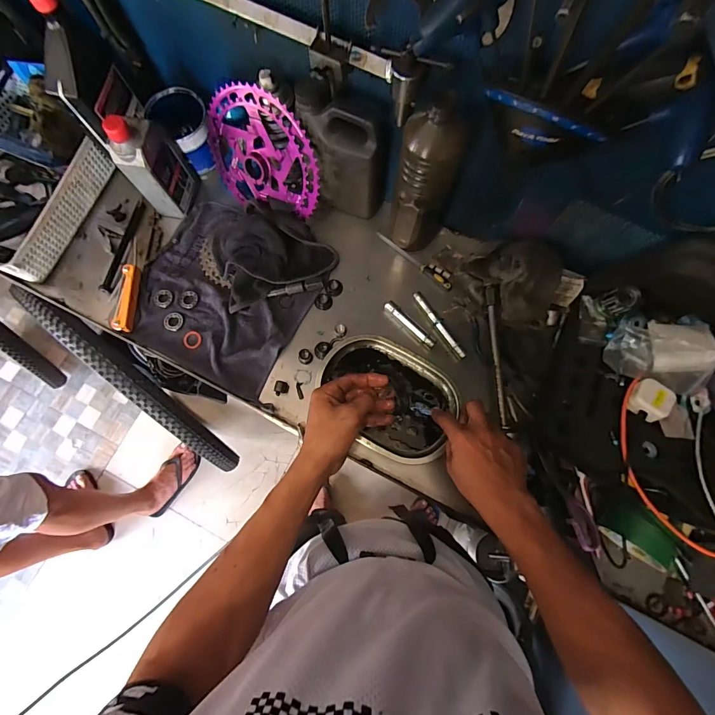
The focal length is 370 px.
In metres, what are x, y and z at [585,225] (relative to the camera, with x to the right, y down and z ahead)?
(0.333, -0.193, 0.548)

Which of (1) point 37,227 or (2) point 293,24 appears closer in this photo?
(2) point 293,24

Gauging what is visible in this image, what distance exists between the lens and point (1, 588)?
124.8 cm

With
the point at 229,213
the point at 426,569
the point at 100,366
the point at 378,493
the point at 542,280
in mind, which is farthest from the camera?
the point at 378,493

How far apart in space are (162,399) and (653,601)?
35.51 inches

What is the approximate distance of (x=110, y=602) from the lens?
1389 millimetres

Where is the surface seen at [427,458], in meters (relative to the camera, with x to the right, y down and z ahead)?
(0.101, 0.147, 0.546)

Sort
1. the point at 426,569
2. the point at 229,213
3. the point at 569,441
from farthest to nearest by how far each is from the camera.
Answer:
1. the point at 229,213
2. the point at 569,441
3. the point at 426,569

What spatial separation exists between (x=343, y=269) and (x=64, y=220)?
1.541 feet

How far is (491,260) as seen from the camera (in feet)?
1.967

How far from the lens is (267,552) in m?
0.383

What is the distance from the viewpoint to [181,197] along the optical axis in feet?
2.096

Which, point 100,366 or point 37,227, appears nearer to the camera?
point 37,227

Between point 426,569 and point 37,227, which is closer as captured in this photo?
point 426,569

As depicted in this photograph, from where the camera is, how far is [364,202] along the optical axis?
2.009 ft

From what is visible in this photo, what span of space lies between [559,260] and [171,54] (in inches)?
26.99

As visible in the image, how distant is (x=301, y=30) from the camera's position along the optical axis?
1.418ft

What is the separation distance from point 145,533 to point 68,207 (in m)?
1.162

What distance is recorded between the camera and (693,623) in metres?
0.501

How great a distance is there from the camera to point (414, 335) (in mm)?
619

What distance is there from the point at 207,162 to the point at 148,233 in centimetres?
16.4

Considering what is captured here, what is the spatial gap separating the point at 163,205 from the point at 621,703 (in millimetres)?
835

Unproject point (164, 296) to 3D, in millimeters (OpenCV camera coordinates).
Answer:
(-318, -101, 618)
